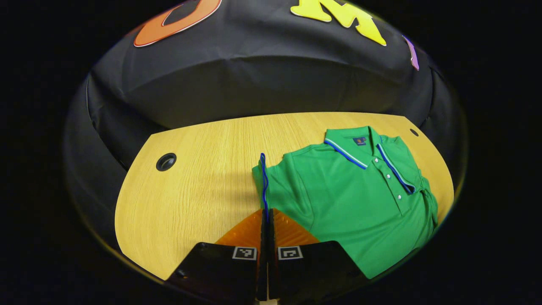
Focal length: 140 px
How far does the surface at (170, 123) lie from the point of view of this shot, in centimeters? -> 28.8
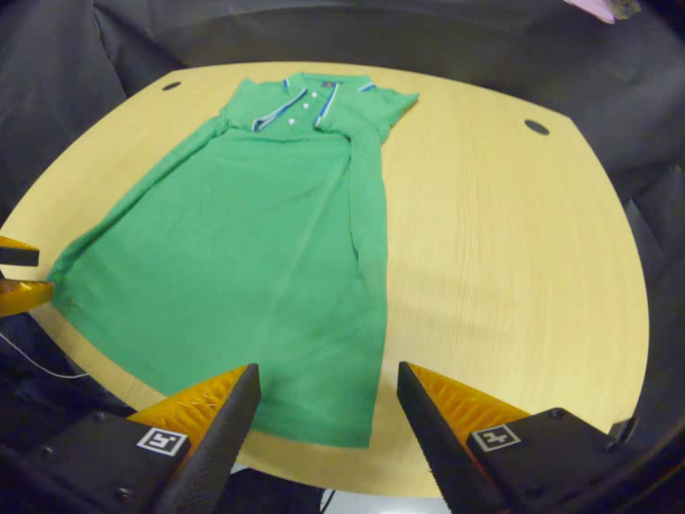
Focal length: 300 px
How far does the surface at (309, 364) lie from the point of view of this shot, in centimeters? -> 20.6
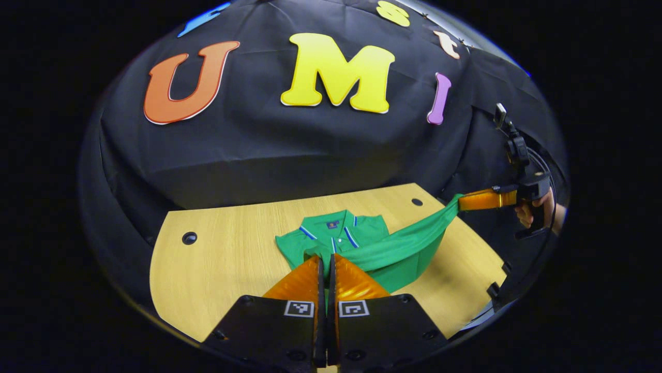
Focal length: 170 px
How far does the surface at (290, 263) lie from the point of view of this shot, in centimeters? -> 34.0
